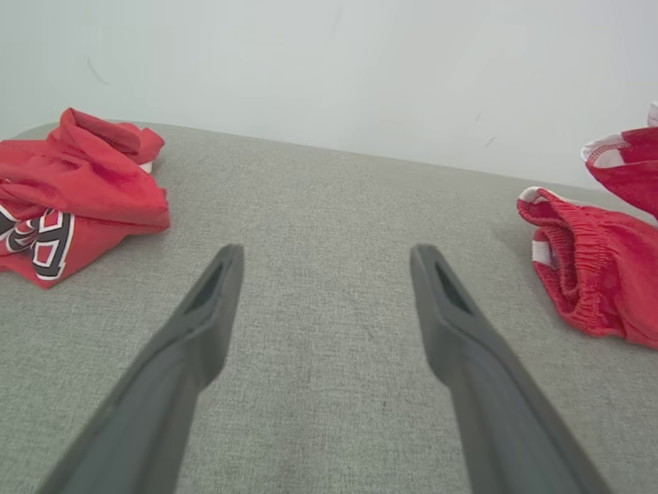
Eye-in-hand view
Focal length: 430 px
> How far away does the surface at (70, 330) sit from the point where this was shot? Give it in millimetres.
approx. 213mm
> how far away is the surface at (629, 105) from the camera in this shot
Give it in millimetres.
approx. 588mm
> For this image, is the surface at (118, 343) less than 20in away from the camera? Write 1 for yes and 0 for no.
1
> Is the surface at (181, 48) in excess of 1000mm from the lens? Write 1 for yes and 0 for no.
0
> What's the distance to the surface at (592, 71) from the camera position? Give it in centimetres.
approx. 55.8cm
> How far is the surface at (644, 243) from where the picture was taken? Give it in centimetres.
approx. 25.2cm
